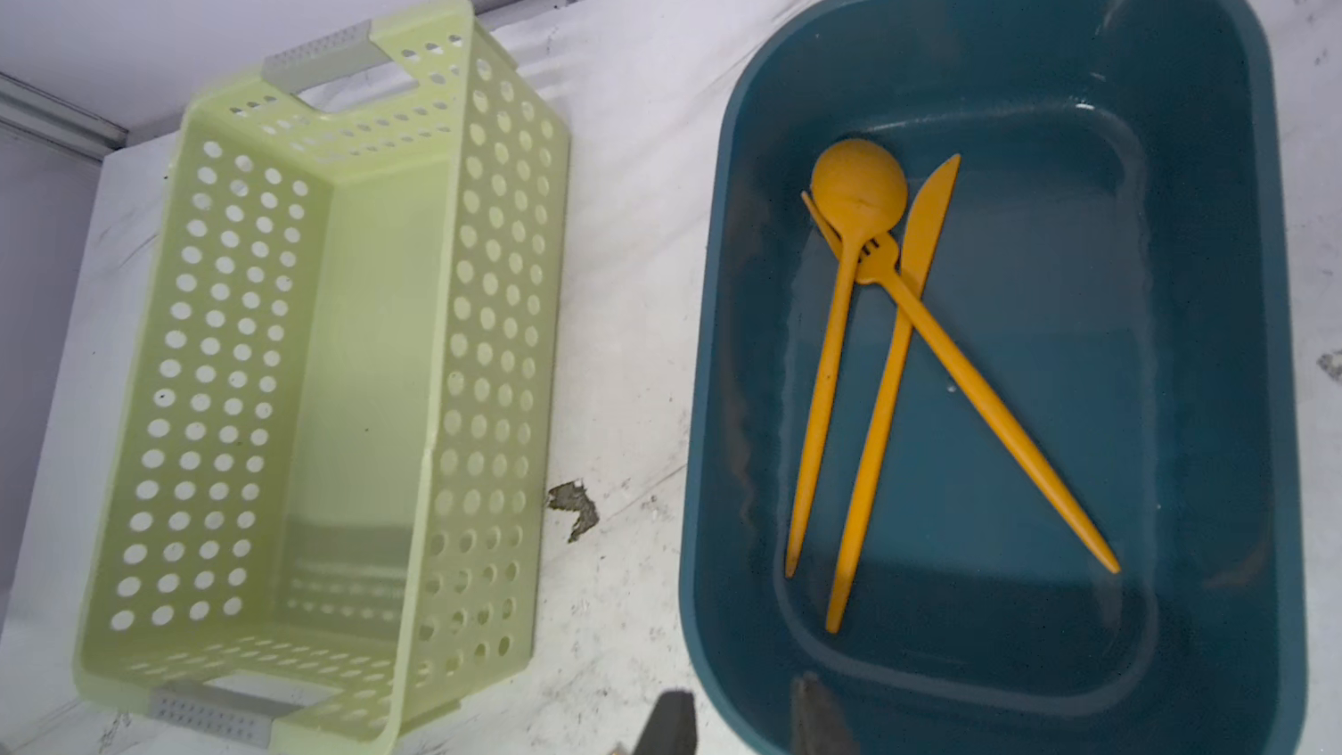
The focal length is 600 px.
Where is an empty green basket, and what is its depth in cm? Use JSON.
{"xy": [315, 385], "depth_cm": 37.3}
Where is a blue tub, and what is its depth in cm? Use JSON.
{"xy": [1278, 412], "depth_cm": 14.9}
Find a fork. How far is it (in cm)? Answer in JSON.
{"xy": [984, 394], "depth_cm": 22.6}
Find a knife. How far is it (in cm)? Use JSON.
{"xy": [890, 376], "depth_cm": 24.2}
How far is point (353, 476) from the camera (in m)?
0.35
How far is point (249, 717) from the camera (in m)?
0.23
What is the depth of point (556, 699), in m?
0.28
